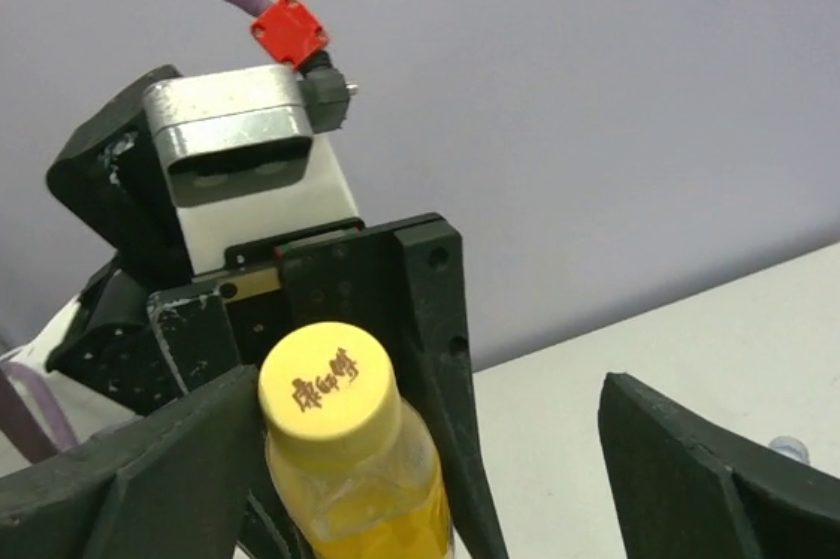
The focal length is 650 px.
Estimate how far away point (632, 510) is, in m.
0.124
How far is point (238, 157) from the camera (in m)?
0.184
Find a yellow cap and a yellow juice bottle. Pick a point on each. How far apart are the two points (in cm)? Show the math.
Yellow cap: pixel (328, 375), depth ≈ 14.1 cm
Yellow juice bottle: pixel (353, 459), depth ≈ 14.2 cm
Offset in the image plane ≈ 1.9 cm
Depth offset = 14.2 − 14.1 = 0.1 cm
Straight-line distance = √(offset in the image plane² + depth offset²) = √(1.9² + 0.1²) = 1.9 cm
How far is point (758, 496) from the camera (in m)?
0.077
